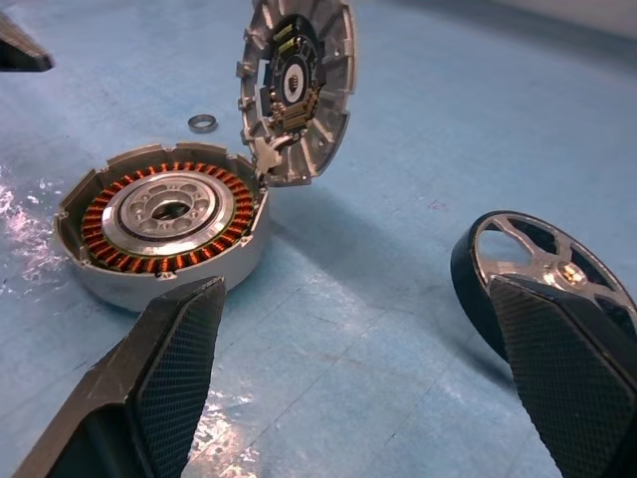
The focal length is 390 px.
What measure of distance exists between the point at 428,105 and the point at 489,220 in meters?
0.195

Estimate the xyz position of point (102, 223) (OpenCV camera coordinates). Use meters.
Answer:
(-0.099, -0.008, 0.180)

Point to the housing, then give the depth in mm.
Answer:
[164,225], 180 mm

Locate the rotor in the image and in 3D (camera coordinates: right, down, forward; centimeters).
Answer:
[537,273], at (9.6, 1.4, 16.5)

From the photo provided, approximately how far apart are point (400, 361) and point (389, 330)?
16mm

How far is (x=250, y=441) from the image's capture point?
0.146 m

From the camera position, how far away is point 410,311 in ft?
0.620

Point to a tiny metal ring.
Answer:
(202, 122)

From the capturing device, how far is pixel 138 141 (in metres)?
0.274

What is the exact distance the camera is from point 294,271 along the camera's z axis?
0.203 m

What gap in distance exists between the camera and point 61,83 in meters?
0.330

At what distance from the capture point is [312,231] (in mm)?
224

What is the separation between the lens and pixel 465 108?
1.123ft

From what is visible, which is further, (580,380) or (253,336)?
(253,336)

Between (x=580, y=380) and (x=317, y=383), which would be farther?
(x=317, y=383)

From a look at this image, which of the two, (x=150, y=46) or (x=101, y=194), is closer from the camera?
(x=101, y=194)

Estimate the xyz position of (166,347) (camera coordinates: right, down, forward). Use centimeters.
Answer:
(-2.6, 1.9, 7.0)

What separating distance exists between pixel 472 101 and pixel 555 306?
1.065 feet

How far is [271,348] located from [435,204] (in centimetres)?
14.0

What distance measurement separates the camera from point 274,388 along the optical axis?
0.160m
